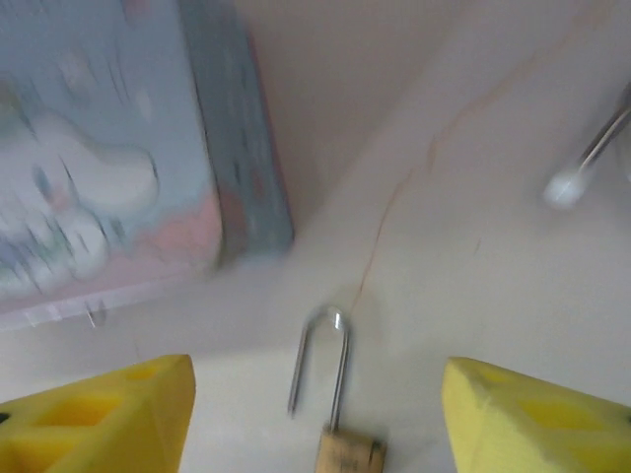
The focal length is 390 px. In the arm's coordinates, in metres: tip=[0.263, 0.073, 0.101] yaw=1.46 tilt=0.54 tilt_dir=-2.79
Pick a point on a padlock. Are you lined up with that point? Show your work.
Padlock: at (348, 453)
Going straight down, the gripper lands at: (368, 311)
Error right in the image ≈ -0.008 m
Error up in the image ≈ -0.064 m
Image right, in the arm's axes = (cos(yaw), sin(yaw)) = (cos(1.46), sin(1.46)) = (0.111, 0.994)
Image up, in the arm's axes = (-sin(yaw), cos(yaw)) = (-0.994, 0.111)
Move = error right * image right + error up * image up = -0.008 * (0.111, 0.994) + (-0.064) * (-0.994, 0.111) = (0.063, -0.015) m
Goal = tip + move = (0.263, 0.073) + (0.063, -0.015) = (0.326, 0.058) m
Distance to move = sqrt(0.063^2 + (-0.015)^2) = 0.065 m
Lined up (within 0.02 m)? 0.065 >= 0.02, so no
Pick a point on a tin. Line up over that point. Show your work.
Tin: at (99, 168)
Going straight down, the gripper lands at: (368, 311)
Error right in the image ≈ -0.081 m
Error up in the image ≈ 0.057 m
Image right, in the arm's axes = (cos(yaw), sin(yaw)) = (cos(1.46), sin(1.46)) = (0.111, 0.994)
Image up, in the arm's axes = (-sin(yaw), cos(yaw)) = (-0.994, 0.111)
Move = error right * image right + error up * image up = -0.081 * (0.111, 0.994) + 0.057 * (-0.994, 0.111) = (-0.066, -0.074) m
Goal = tip + move = (0.263, 0.073) + (-0.066, -0.074) = (0.197, -0.001) m
Distance to move = sqrt((-0.066)^2 + (-0.074)^2) = 0.099 m
Lined up before the move (within 0.02 m)? 0.099 >= 0.02, so no
